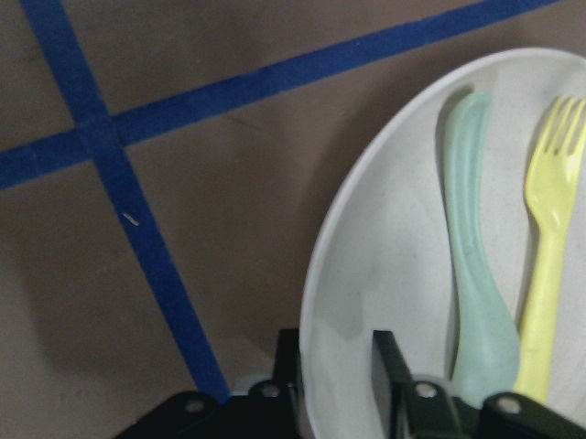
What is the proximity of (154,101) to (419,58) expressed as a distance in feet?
0.363

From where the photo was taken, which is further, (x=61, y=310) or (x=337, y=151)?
(x=337, y=151)

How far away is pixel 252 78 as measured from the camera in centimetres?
15.7

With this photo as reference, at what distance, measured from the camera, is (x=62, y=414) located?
15.2 cm

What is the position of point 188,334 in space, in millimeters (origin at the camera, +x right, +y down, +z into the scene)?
(-43, 45, 165)

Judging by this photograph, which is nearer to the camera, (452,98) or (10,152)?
(10,152)

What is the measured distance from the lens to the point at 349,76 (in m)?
0.171

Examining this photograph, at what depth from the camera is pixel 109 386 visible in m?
0.157

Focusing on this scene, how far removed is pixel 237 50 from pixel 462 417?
0.134m

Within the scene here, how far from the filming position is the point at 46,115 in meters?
0.134

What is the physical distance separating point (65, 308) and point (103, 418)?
0.150ft

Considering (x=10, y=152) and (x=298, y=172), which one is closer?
(x=10, y=152)

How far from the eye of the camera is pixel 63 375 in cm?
15.0

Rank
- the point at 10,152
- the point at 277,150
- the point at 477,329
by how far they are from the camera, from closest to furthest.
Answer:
the point at 10,152 < the point at 277,150 < the point at 477,329

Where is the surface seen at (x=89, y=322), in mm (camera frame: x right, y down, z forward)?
(-74, 36, 150)

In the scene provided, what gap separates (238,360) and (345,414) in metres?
0.053

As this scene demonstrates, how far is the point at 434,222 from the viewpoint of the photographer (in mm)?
189

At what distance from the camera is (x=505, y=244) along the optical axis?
0.676ft

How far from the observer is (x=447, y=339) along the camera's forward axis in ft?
0.667

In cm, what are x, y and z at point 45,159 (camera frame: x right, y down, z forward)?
(-8.2, -1.9, 13.6)

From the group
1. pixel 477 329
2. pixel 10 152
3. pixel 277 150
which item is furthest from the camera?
pixel 477 329

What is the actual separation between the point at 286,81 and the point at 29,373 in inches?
5.41

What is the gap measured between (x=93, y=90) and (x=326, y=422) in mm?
154
